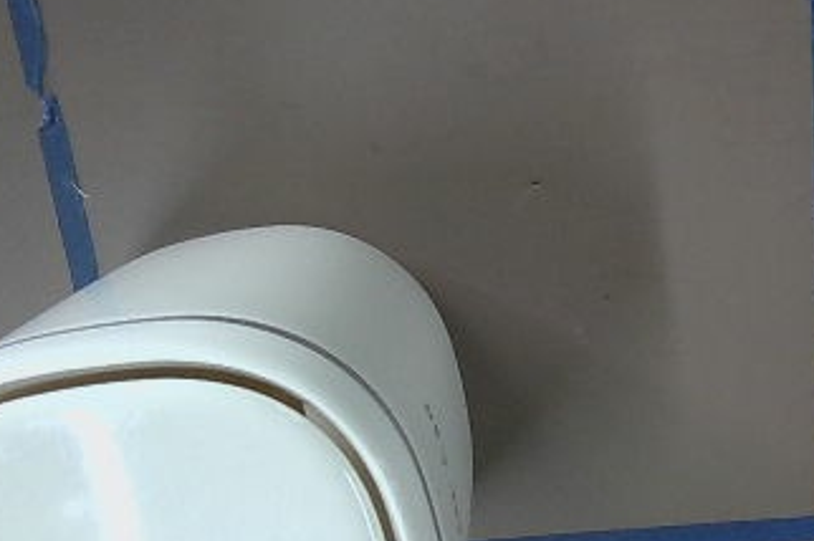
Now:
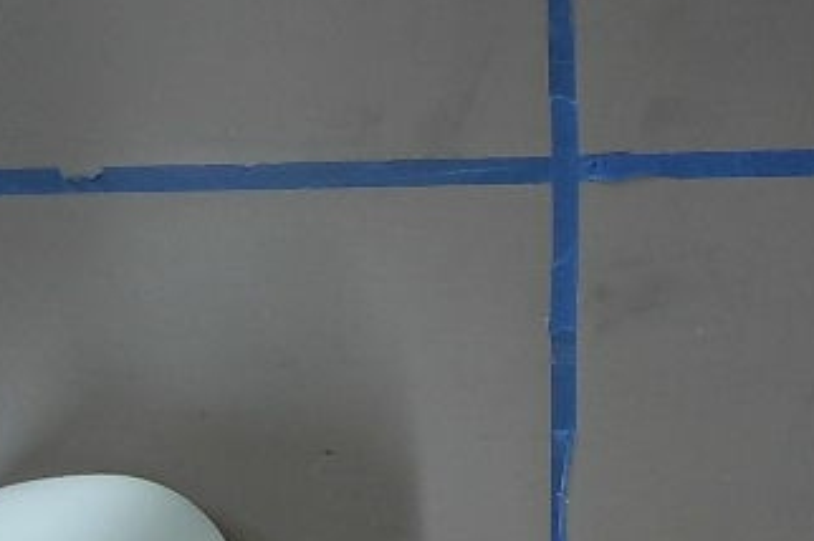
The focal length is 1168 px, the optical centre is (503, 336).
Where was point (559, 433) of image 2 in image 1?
out of view
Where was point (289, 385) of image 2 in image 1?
[481, 100]
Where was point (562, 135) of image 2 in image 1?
out of view
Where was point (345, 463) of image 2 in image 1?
[557, 195]
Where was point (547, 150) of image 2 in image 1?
out of view
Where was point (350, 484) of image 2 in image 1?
[565, 220]
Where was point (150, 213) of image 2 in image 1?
out of view
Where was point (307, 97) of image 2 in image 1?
out of view
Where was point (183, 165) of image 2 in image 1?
out of view
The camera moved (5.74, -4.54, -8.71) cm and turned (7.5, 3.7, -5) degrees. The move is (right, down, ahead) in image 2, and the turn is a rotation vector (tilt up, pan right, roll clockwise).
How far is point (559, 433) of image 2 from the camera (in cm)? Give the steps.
Same point in image 1: out of view, so can't triangulate
Depth by eye ≈ 45.7 cm
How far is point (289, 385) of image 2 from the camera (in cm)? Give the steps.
Same point in image 1: (481, 100)
Lens distortion: small
Without the rotation = (481, 100) rotated by (-7.5, -3.7, 5) degrees = (420, 251)
Parallax in y = 251 - 385 = -134 px
Pixels from centre = 251 - 336 = -85 px
Depth = (focal length * move down - pixels from centre * move ahead) / parallax = (1168 * (-4.54) - (-85) * (-8.71)) / (-134) = (-5302.72 - 740.35) / (-134) = -6043.07 / (-134) = 45.1 cm
